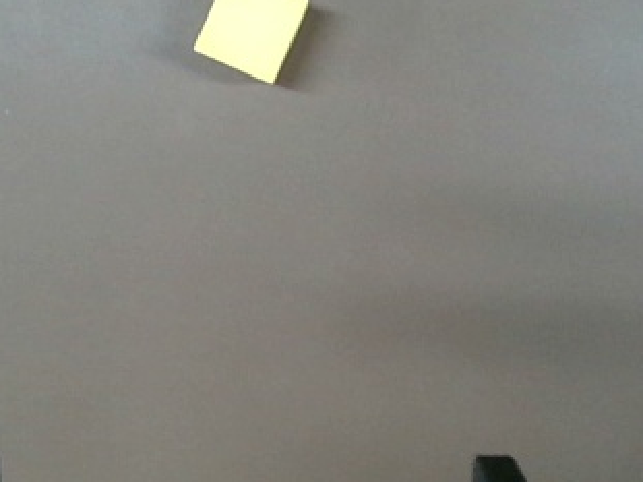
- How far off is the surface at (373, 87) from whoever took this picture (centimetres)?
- The depth is 60.9 centimetres.
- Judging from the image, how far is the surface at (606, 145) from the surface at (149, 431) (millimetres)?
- About 429 millimetres apart.
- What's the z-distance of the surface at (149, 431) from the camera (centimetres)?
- The surface at (149, 431) sits about 66.0 centimetres away.
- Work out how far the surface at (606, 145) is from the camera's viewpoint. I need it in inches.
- Close to 24.6 inches.
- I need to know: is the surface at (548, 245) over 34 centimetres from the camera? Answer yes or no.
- Yes.
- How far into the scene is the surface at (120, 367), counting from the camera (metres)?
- Roughly 0.647 metres.
